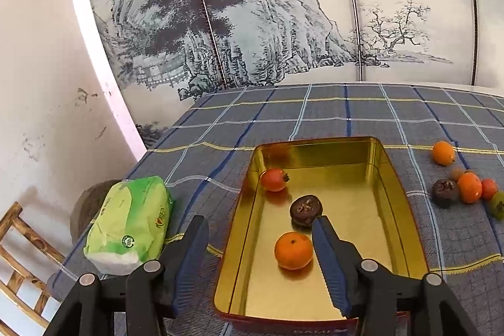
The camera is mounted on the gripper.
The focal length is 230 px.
**If the robot picked up the red fruit at column 272, row 179 and carried it over to the orange fruit at column 294, row 250, would it move up or down in the image?
1. up 2. down**
2

**i need to know: does the orange fruit at column 294, row 250 go farther from the camera or closer to the camera when it's moved to the red fruit at column 272, row 179?
1. closer 2. farther**
2

**Is the red fruit at column 272, row 179 narrow enough to go between the gripper's fingers at their full opening of 0.022m?
1. Yes 2. No**
2

